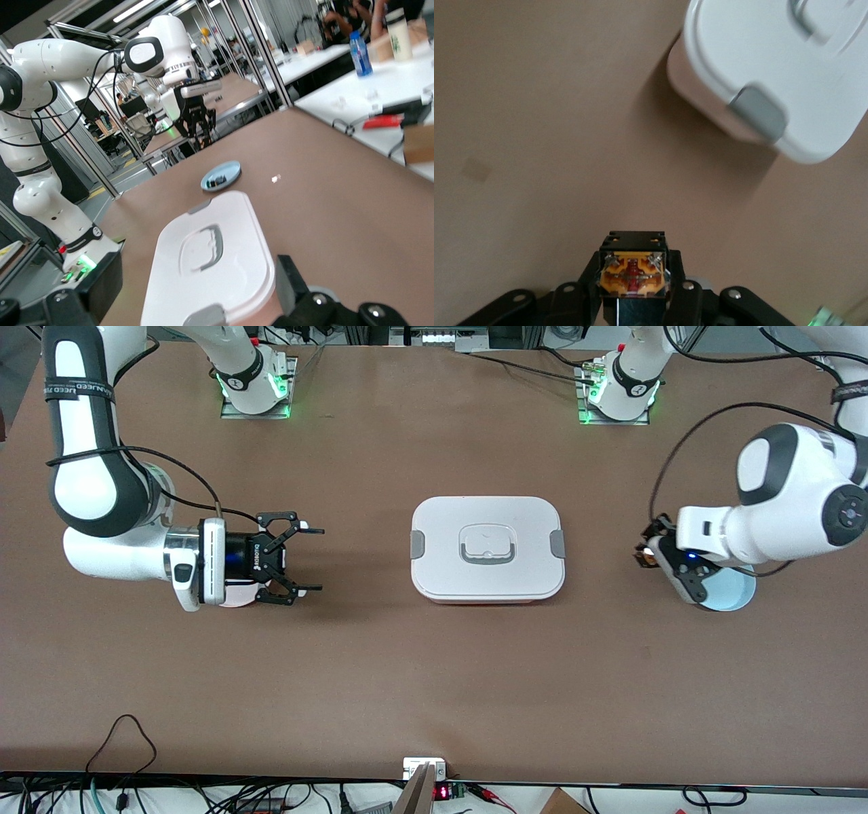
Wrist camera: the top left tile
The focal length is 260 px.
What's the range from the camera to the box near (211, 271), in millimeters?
I'd estimate 439 mm.
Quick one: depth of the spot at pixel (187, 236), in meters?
It's 0.56 m away.
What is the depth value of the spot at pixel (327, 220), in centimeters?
The depth is 62 cm.
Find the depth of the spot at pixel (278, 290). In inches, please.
Its depth is about 6 in.
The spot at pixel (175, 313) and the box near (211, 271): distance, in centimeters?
Just about 8 cm.
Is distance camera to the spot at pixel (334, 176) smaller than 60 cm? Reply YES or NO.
NO
